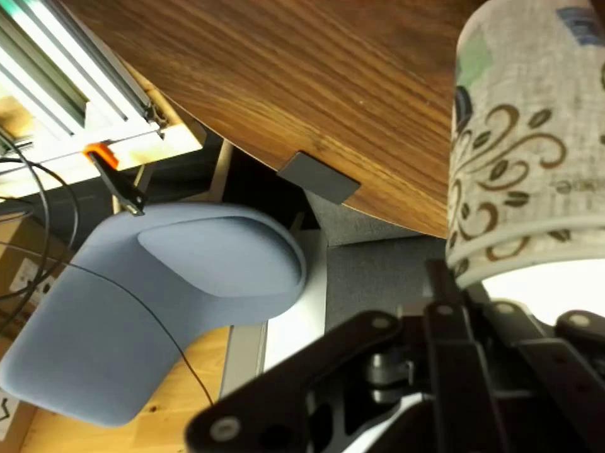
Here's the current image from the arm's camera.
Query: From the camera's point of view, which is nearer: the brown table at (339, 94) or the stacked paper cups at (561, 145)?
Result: The stacked paper cups, by the look of it.
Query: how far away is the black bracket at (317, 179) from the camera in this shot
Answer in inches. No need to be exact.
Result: Somewhere near 12in.
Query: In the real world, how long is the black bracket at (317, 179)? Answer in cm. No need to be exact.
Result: Around 5cm long.
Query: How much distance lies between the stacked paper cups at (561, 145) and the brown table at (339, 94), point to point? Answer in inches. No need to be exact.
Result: That's roughly 6in.
